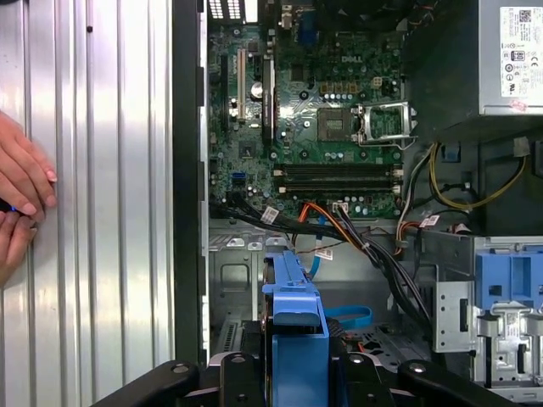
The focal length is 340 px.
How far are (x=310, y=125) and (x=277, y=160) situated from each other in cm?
6.1

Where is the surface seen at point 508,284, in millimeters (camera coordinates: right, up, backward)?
(199, -64, -278)

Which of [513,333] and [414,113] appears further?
[414,113]

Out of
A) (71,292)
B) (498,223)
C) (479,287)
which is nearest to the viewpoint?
(479,287)

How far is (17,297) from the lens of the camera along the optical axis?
1.420ft

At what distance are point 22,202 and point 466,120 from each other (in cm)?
48.5

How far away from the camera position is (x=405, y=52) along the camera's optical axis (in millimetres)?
426

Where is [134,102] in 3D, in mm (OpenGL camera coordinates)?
(-178, 139, -438)

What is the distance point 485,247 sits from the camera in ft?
0.94

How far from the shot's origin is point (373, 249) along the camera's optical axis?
37.5cm

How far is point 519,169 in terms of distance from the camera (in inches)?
14.13

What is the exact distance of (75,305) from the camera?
0.44m

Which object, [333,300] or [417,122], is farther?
[333,300]

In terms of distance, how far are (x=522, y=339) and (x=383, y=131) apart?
264 mm

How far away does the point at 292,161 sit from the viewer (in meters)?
0.42

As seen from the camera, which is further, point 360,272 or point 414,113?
point 360,272

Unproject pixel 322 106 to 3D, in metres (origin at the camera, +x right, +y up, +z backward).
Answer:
(0.067, 0.130, -0.426)

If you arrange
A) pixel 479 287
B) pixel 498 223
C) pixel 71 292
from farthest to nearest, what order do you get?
pixel 71 292, pixel 498 223, pixel 479 287

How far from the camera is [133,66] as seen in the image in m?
0.44

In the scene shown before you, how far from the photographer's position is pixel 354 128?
427 millimetres

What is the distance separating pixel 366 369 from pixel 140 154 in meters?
0.41

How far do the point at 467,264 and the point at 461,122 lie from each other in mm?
132

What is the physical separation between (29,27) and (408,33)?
48.6 centimetres
